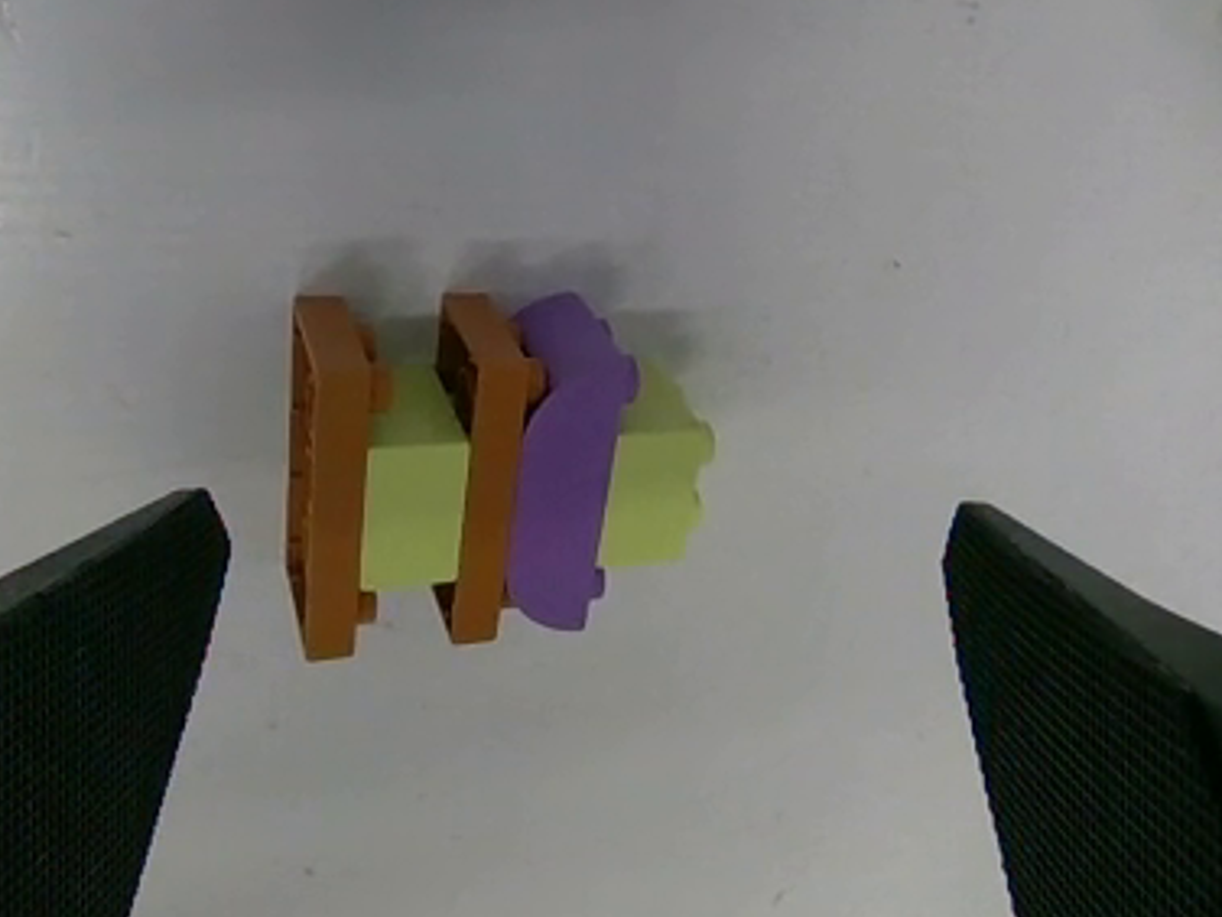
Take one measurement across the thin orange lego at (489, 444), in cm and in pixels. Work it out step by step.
Real size ≈ 6.8 cm
Opposite edges: (489, 300), (489, 638)
Size in pixels = 638 - 300 = 338 px
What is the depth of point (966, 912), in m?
0.429
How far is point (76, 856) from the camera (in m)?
0.111
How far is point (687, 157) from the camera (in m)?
0.259
